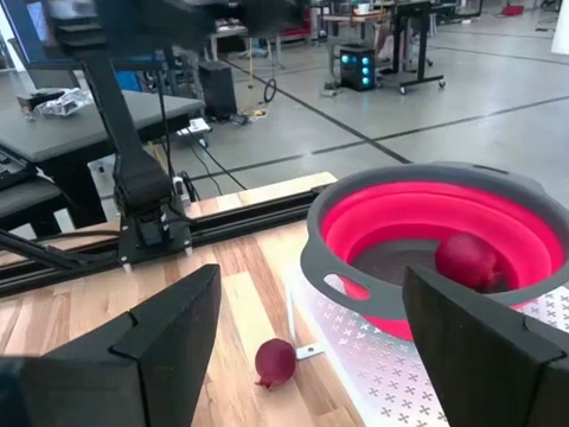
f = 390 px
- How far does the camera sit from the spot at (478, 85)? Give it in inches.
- Roughly 180.8 inches
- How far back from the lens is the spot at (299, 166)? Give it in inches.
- Roughly 120.0 inches
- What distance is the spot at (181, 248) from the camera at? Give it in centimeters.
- Roughly 67.4 centimeters
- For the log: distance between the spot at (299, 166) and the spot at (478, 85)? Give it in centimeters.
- Roughly 291.6 centimeters
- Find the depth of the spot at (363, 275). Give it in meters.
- Roughly 0.253 meters
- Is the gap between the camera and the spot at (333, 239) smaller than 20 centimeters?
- No
